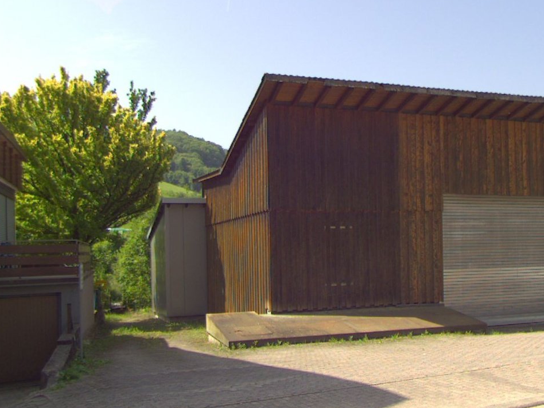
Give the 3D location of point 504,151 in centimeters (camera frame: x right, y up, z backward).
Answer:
(788, 169, -1896)

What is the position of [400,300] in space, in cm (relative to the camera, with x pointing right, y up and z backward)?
(402, -291, -1733)

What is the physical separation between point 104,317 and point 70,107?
10188 millimetres

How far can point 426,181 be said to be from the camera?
17975 millimetres

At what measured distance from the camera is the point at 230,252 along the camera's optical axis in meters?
20.6

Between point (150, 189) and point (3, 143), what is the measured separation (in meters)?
10.8

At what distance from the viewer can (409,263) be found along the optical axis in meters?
17.7

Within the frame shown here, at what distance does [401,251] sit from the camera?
1764cm

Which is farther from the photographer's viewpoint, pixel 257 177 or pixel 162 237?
pixel 162 237

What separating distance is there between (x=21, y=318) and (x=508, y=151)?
15.6 metres

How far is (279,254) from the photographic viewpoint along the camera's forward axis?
1640 cm

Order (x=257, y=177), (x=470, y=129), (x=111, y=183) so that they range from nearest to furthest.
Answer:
(x=257, y=177) < (x=470, y=129) < (x=111, y=183)

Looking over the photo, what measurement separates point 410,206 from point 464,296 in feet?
11.8

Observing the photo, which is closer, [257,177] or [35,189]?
[257,177]

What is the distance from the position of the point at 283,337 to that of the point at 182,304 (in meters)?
12.5

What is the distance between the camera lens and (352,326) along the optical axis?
14.5 metres

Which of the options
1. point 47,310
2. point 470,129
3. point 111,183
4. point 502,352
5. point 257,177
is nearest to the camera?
point 502,352

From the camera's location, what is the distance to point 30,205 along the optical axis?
25.1m

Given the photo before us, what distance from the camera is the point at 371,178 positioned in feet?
57.1

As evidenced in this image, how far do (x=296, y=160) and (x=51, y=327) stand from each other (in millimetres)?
7913

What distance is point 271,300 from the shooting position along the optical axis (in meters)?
16.2

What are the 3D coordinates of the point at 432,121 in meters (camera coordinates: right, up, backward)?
(5.16, 2.52, -18.18)
